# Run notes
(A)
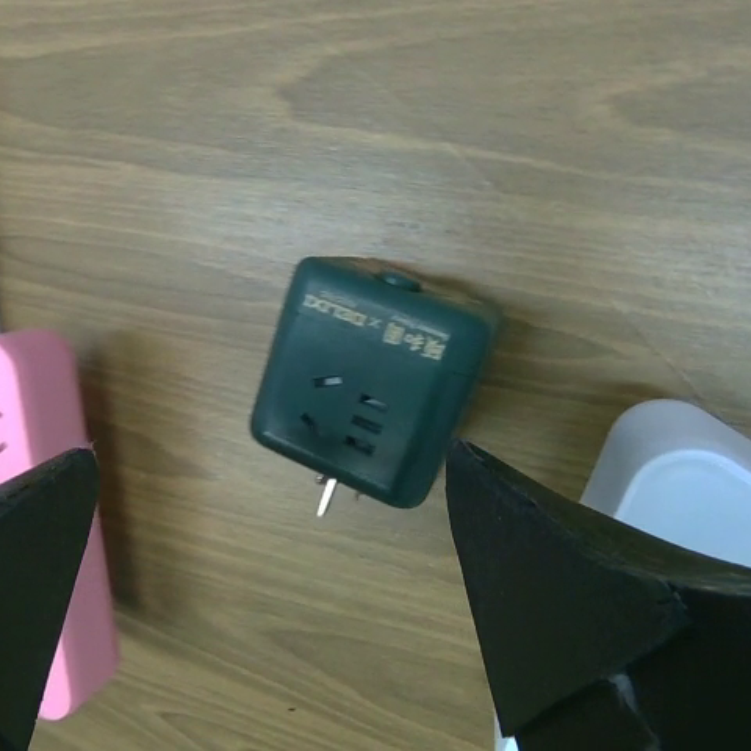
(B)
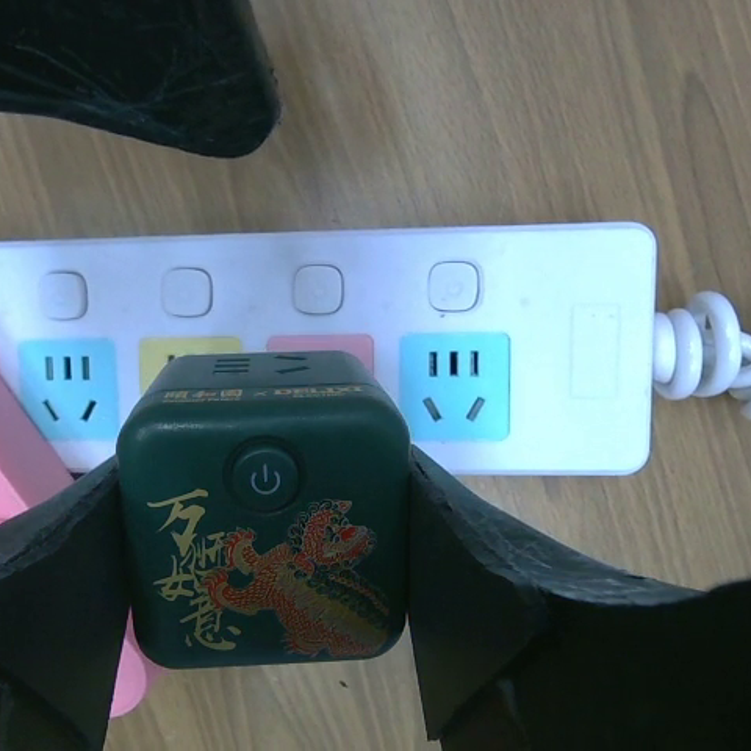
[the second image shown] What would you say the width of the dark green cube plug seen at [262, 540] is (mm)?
approx. 55 millimetres
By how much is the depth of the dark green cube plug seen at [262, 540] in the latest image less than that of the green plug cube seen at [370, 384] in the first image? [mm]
46 millimetres
